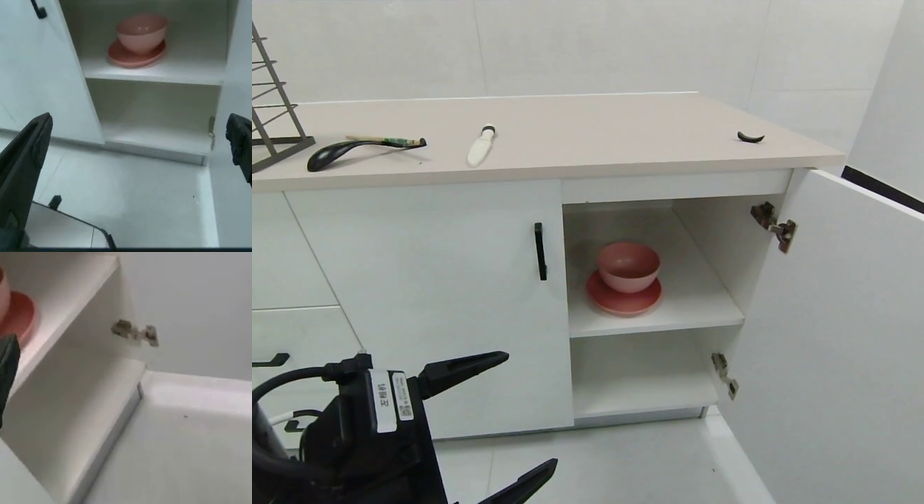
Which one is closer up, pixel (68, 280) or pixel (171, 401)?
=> pixel (68, 280)
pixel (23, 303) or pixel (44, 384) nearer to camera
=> The nearer one is pixel (23, 303).
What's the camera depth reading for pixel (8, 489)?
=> About 509 mm from the camera.
